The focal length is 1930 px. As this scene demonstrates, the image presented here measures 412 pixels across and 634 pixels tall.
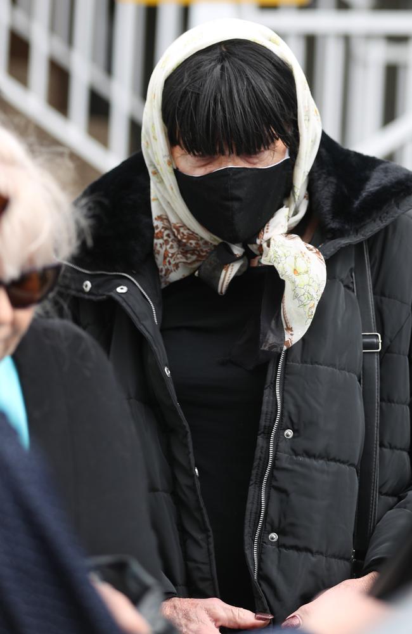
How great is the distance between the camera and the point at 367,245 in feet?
14.2

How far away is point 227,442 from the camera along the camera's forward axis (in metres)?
4.29

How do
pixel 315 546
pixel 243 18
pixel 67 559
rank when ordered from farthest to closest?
1. pixel 243 18
2. pixel 315 546
3. pixel 67 559

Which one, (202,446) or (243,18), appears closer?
(202,446)

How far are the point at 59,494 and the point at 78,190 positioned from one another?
4236 mm

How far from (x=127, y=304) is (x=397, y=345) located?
23.7 inches

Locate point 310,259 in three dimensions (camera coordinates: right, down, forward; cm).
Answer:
(22, -12, 410)

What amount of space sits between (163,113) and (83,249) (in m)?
0.42

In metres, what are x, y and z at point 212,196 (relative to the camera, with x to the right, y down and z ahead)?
(0.01, -0.26, 4.14)

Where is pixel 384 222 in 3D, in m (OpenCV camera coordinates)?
(0.39, -0.21, 4.24)

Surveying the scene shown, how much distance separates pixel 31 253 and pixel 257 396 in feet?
5.81

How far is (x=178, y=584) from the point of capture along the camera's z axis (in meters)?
4.16

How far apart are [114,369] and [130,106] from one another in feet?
22.8

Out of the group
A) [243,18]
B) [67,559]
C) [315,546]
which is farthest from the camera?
[243,18]

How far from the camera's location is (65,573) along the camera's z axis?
2271 millimetres

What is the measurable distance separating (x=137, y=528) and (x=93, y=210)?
2004 mm

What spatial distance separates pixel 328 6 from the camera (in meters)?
12.6

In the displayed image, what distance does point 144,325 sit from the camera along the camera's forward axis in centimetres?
423

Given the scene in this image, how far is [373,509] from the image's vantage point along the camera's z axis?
4145 mm

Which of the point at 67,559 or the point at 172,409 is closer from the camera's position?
the point at 67,559

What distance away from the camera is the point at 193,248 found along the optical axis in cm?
447

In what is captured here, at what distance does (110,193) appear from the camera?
463 cm
